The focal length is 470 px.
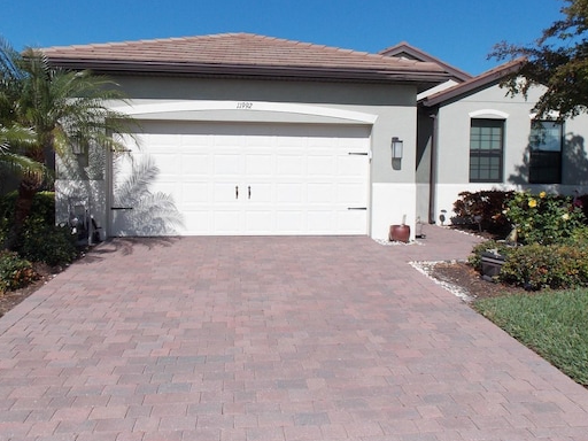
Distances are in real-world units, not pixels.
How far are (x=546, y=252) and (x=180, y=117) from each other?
7.26 metres

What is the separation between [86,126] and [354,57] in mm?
6126

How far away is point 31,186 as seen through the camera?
7345 mm

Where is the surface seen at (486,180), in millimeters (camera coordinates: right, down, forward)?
(5707, -1185, 13926)

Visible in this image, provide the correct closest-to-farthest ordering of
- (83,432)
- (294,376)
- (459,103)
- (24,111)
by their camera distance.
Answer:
(83,432)
(294,376)
(24,111)
(459,103)

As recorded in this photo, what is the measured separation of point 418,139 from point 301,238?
576cm

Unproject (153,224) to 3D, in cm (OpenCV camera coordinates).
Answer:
(-309, 8, 1028)

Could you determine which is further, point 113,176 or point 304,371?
point 113,176

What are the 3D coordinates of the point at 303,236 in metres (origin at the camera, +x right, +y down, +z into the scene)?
(0.22, 0.34, 10.57)

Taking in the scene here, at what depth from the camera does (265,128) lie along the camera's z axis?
10.3 m

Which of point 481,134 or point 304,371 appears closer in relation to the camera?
point 304,371

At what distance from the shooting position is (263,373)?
4.10 m

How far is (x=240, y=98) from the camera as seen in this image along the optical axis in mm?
9980

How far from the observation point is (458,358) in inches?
177

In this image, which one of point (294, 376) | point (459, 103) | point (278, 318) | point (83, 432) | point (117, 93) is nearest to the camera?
point (83, 432)

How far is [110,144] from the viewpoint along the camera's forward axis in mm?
8261

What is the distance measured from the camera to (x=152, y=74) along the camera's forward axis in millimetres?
9562

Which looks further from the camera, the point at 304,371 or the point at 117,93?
the point at 117,93

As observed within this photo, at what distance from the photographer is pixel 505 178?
13.8 m

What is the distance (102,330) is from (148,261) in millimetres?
3155

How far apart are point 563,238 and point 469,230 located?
4574 millimetres

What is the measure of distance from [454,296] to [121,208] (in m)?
7.09

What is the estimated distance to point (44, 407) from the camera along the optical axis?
3.51 m
